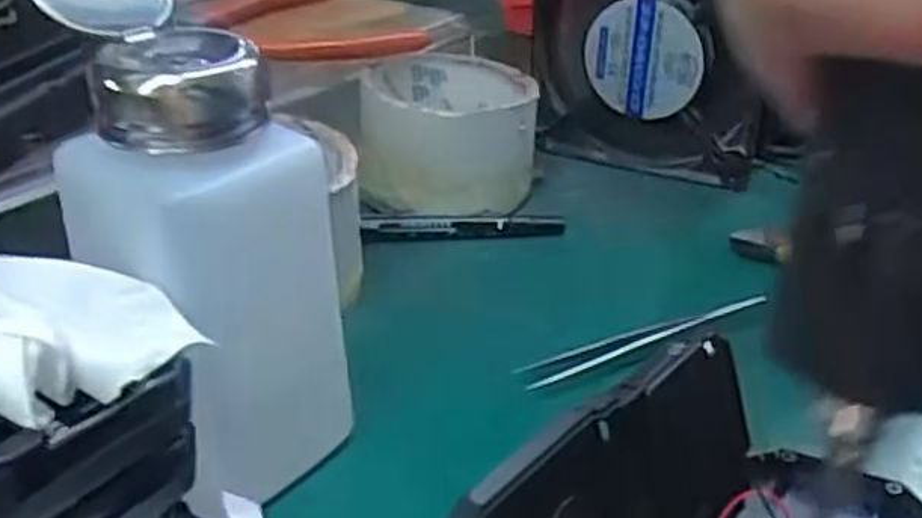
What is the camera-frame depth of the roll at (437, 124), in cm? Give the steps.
Edge pixels: (359, 133), (535, 133)
Real span across the line of sight ≈ 8.5 cm
Span in the image = 535 − 359 = 176 px
Focal length ≈ 930 px
Distance = focal length × real span ÷ span in the image = 930 × 8.5 ÷ 176 = 44.9 cm
